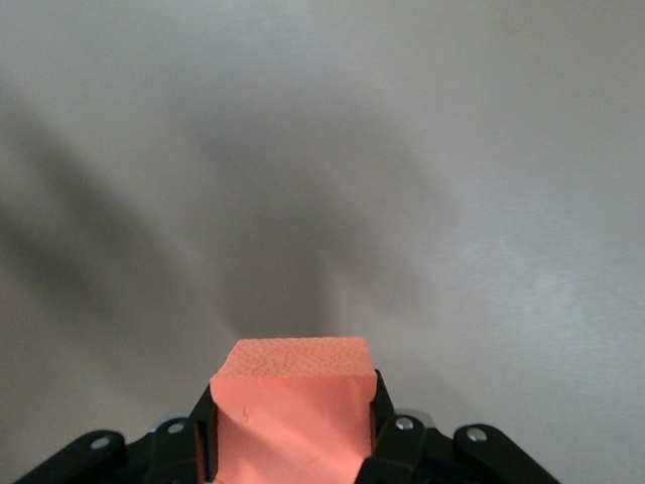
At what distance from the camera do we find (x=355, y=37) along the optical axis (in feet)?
0.77

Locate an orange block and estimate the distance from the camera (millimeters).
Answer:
(289, 417), 123 millimeters

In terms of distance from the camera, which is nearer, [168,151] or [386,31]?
[386,31]

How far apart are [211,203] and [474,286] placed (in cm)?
17.9

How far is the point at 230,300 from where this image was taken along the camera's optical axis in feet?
0.89

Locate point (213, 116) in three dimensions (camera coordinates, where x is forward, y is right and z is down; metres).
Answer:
(0.258, -0.074, -0.084)

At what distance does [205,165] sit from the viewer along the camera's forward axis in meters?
0.26

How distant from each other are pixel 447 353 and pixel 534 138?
13.8 centimetres

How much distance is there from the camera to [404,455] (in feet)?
0.32

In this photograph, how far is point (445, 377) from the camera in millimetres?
248

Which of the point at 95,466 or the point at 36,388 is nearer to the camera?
the point at 95,466

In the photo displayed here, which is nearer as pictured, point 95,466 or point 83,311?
point 95,466

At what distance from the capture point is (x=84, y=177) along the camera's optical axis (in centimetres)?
28.3

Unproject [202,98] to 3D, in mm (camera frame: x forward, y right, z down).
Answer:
(258, -82, -96)

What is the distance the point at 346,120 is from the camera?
0.790ft

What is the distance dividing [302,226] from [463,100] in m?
0.12

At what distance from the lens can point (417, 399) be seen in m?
0.25

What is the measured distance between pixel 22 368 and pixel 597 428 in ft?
1.38
